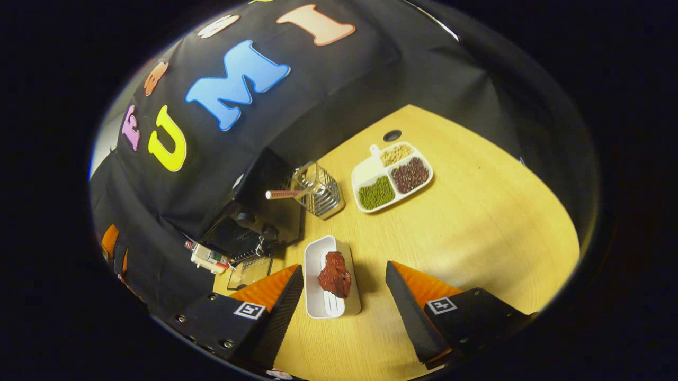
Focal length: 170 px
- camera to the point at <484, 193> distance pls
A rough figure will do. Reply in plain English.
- 19 centimeters from the camera.
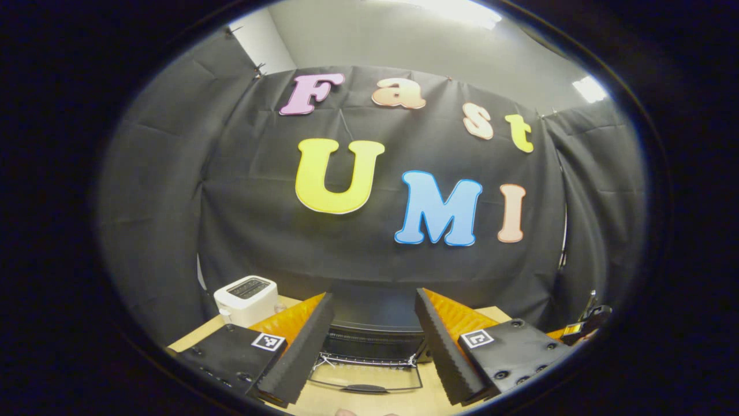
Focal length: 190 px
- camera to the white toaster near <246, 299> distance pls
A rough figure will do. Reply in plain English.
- 38 centimeters from the camera.
